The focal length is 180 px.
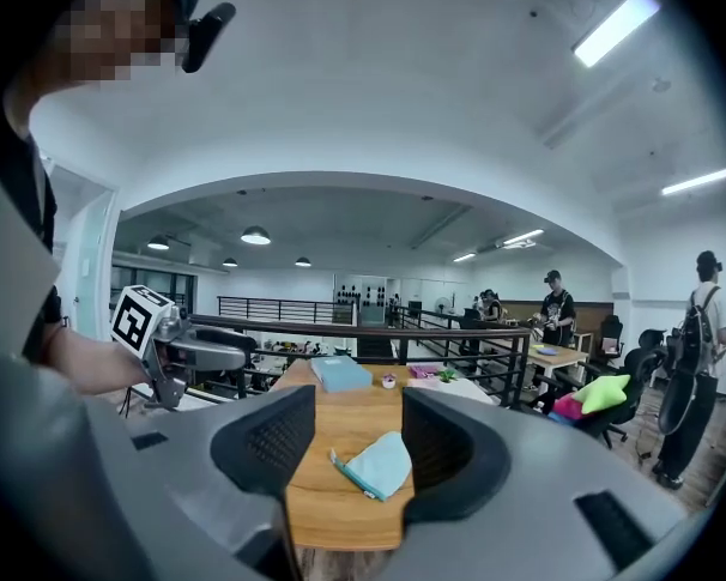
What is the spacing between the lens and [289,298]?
20.643 feet

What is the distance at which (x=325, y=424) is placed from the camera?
53.3 cm

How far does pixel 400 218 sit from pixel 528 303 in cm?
426.4

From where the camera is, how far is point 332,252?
6166 mm

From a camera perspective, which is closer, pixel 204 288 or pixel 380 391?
pixel 380 391

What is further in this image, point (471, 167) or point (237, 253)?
point (237, 253)

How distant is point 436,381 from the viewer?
31.00 inches

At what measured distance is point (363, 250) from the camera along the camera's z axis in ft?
20.552

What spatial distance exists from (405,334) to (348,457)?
93.9 centimetres

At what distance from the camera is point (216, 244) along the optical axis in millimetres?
4509

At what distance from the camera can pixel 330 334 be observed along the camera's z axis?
123.6 cm

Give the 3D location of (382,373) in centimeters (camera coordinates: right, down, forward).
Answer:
(11.9, 49.3, 101.8)

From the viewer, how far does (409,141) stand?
4.208 feet

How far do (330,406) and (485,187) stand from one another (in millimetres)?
1952

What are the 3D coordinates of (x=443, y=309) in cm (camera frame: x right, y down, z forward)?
(282.0, 65.8, 599.0)

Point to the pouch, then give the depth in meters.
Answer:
[377, 465], 0.347 meters

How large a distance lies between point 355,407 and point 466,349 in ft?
8.035

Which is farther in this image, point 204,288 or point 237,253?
point 237,253
